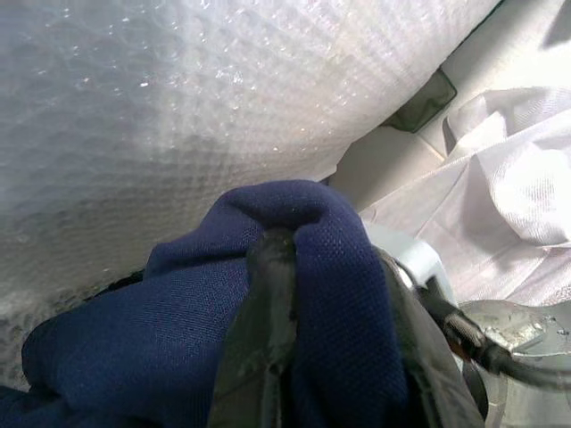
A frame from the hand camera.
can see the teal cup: false
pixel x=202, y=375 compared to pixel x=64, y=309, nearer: pixel x=202, y=375
